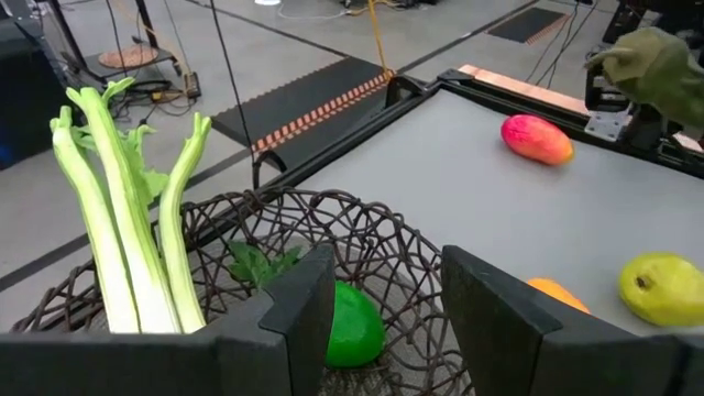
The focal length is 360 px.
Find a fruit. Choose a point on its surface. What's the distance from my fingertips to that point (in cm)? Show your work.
Where the fingertips would meet: at (387, 264), depth ≈ 11.0 cm
Fruit: at (534, 138), depth ≈ 54.4 cm
Forward = object depth - fingertip depth = 54.4 - 11.0 = 43.4 cm
Right of the fingertips ≈ 26.5 cm
Down from the fingertips ≈ -11.6 cm
Straight-line distance = √(forward² + right² + down²) = √(43.4² + 26.5² + (-11.6)²) = 52.2 cm
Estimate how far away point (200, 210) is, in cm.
31.2
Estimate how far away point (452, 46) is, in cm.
330.7
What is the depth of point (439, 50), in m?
3.23
